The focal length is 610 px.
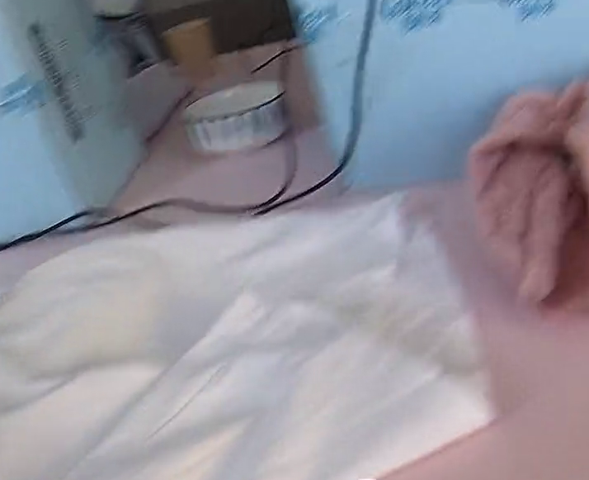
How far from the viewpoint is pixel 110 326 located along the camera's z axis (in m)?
0.376

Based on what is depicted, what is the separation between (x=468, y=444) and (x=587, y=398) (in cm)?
6.5

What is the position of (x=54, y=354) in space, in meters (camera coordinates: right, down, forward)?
(-0.145, 0.068, 0.349)

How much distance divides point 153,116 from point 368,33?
42.7 cm

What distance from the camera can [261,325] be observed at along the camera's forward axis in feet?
1.188

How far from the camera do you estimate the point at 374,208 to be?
459 millimetres

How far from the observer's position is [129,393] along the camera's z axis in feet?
0.956

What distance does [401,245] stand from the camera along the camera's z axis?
407mm

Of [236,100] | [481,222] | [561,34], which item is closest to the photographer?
[481,222]

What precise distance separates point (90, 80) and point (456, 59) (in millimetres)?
352

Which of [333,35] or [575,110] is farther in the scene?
[333,35]

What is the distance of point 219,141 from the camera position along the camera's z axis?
0.601m

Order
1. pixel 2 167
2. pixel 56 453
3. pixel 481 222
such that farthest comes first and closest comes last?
pixel 2 167, pixel 481 222, pixel 56 453

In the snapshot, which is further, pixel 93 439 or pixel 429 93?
pixel 429 93

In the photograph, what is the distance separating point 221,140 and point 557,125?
335 mm

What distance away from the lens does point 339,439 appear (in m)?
0.272

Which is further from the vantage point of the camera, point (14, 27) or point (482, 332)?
point (14, 27)

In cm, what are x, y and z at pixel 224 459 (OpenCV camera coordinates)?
(-3.0, 9.7, 26.1)

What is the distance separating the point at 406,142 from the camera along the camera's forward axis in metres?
0.463

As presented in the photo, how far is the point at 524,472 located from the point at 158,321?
24.4cm

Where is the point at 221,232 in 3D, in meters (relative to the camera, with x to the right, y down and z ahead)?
(-0.055, -0.006, 0.465)

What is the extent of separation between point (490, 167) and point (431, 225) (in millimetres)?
76

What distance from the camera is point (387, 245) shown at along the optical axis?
1.349ft
